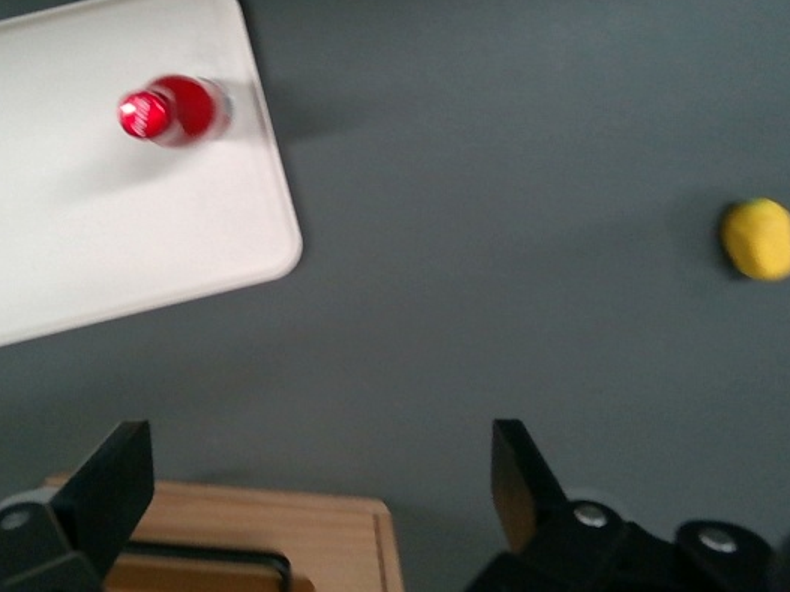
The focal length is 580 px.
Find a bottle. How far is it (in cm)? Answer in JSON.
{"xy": [171, 113], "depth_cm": 33.6}
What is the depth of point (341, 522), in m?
0.558
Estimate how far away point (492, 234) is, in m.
0.547
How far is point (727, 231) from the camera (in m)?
0.554
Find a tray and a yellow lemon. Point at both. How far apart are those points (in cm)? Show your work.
Tray: pixel (45, 218), depth ≈ 50.8 cm
Yellow lemon: pixel (760, 239), depth ≈ 52.7 cm
Difference across the image ≈ 64.7 cm
Depth difference = 52.7 - 50.8 = 1.9 cm
Straight-line distance = √(difference across the image² + depth difference²) = √(64.7² + 1.9²) = 64.7 cm
